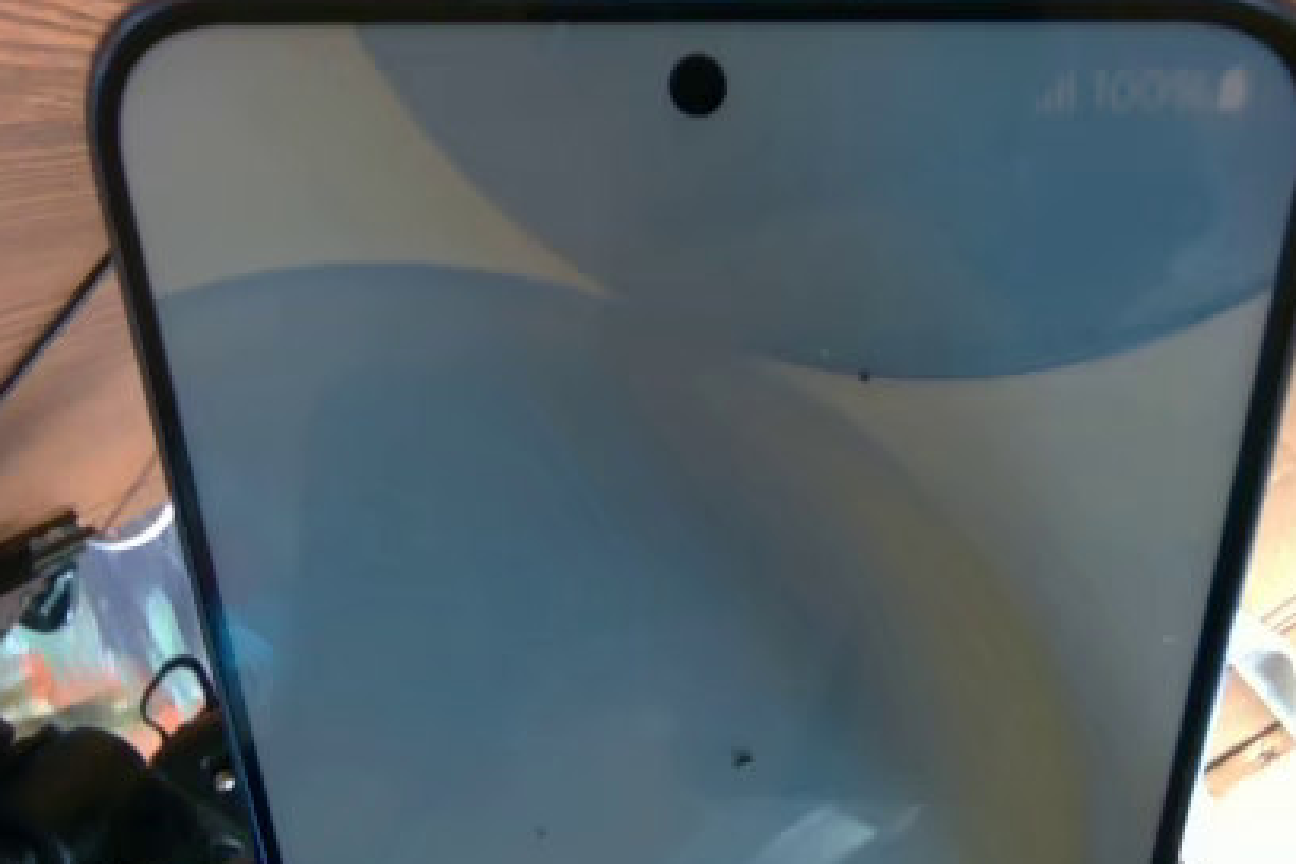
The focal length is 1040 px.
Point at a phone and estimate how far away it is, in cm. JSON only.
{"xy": [713, 316], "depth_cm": 6.6}
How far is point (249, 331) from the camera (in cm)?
6.6
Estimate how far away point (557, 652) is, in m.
0.075
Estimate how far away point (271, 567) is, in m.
0.073
